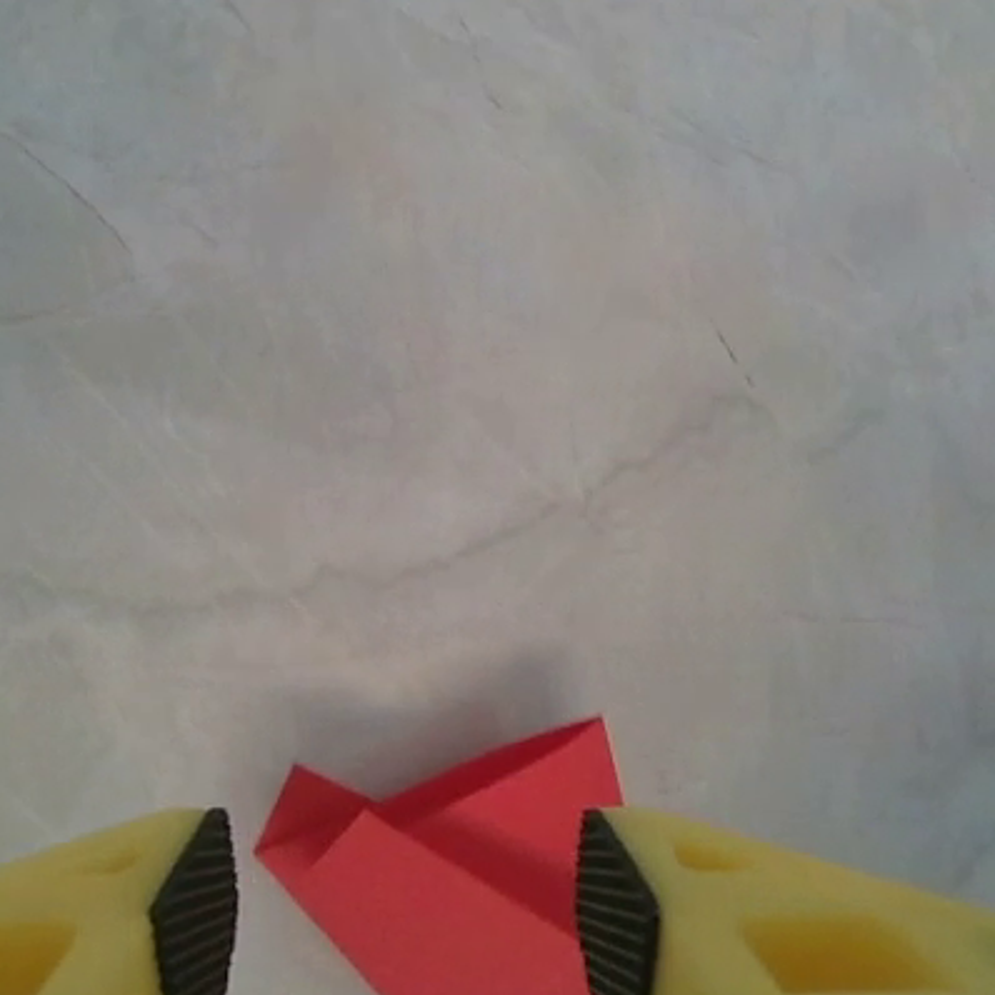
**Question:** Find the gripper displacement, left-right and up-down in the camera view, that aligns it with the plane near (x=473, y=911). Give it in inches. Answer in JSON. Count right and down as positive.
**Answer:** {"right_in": 0.6, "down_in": 3.2}

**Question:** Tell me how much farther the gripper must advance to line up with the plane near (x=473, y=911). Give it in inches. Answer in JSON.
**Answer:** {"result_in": 2.5}

